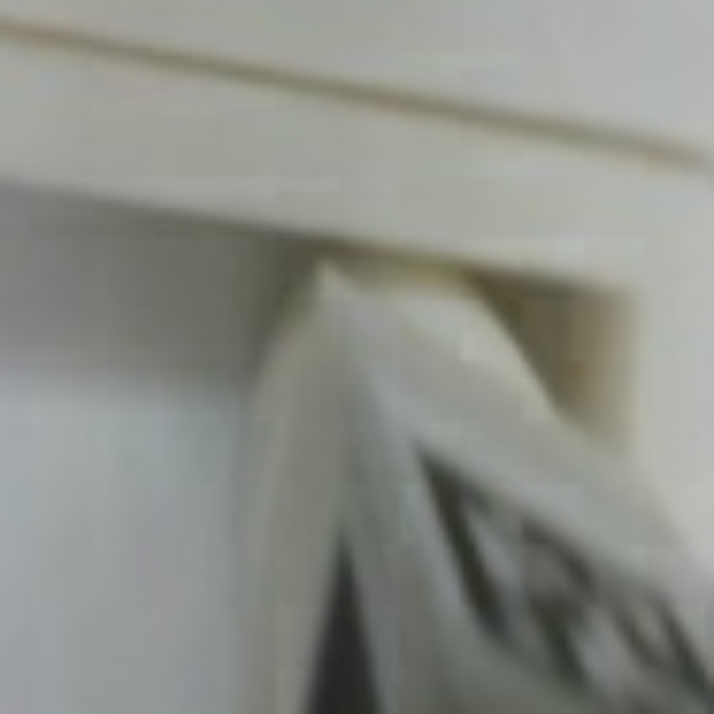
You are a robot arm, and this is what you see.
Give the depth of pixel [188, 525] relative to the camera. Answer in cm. approx. 13.8 cm
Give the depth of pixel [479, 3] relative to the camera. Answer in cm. approx. 10.7 cm
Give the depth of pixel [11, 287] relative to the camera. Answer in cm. approx. 13.4 cm
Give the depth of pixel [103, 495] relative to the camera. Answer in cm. approx. 13.7 cm
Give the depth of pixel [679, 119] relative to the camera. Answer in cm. approx. 11.0 cm
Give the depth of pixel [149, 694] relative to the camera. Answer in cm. approx. 14.0 cm
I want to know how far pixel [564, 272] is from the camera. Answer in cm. approx. 11.1 cm
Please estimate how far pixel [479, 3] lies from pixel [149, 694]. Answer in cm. approx. 6.2 cm
